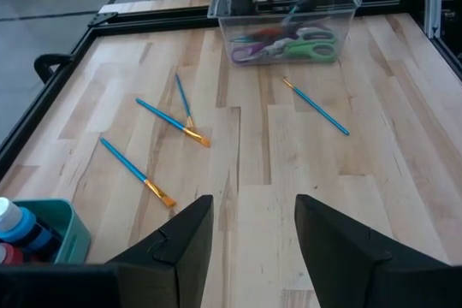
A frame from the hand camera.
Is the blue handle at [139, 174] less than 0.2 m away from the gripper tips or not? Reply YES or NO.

NO

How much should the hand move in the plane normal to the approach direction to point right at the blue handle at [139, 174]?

left: 0.139 m; down: 0.102 m

